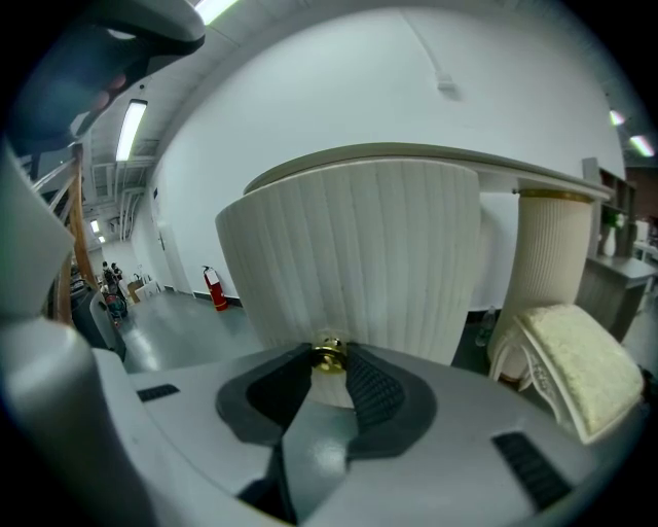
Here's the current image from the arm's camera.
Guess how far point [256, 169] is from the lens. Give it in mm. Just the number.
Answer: 852
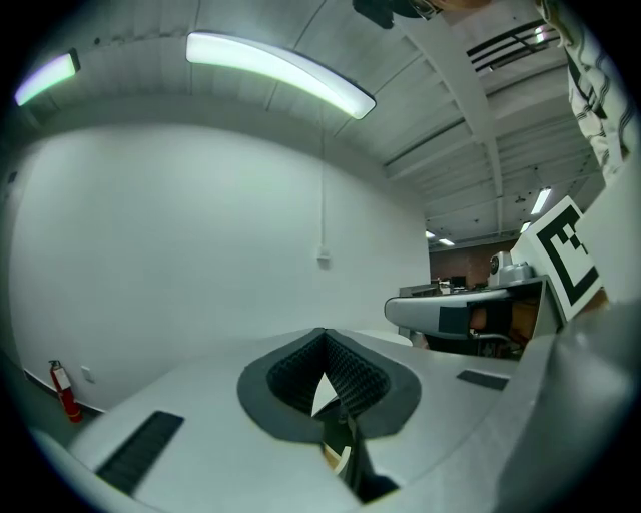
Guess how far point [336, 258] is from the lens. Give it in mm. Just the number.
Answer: 1147
